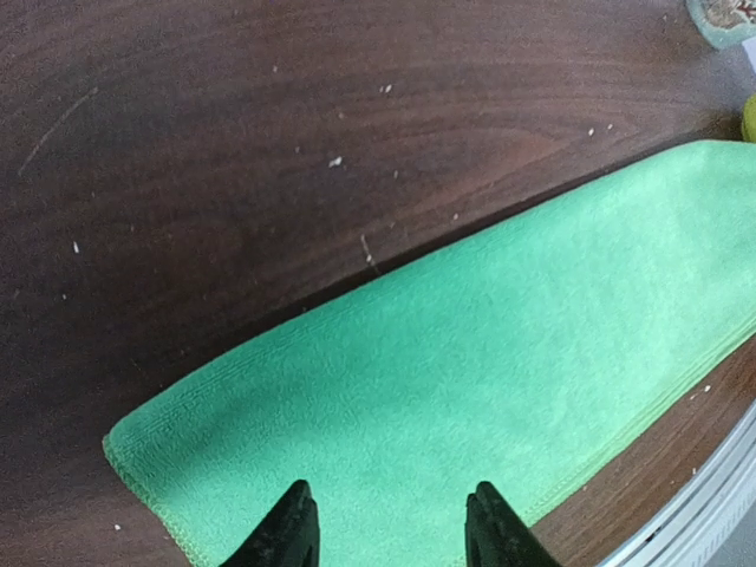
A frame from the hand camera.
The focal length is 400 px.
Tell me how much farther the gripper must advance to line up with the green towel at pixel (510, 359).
87 millimetres
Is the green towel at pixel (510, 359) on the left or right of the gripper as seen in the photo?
Right
